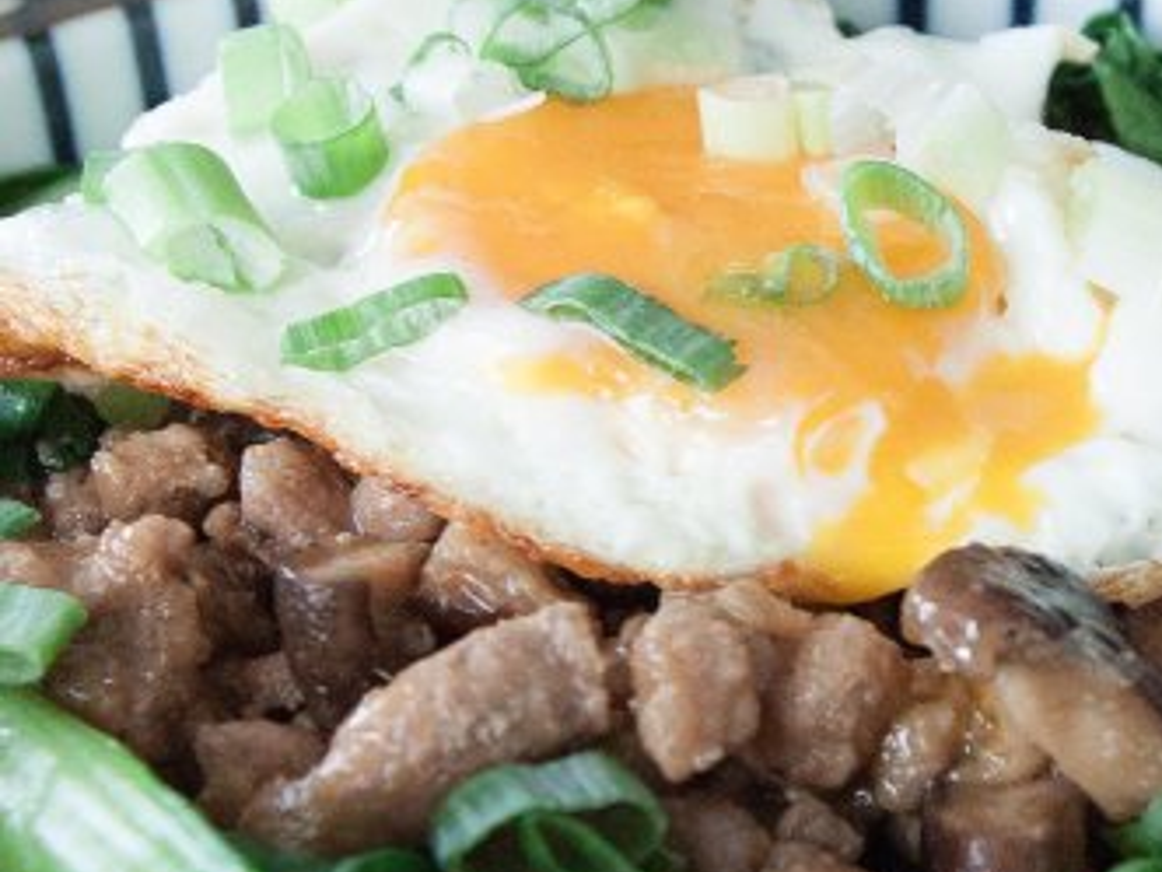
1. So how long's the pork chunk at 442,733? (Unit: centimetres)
2.7
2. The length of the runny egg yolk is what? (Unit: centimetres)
5.2
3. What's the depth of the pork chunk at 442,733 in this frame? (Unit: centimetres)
25.3
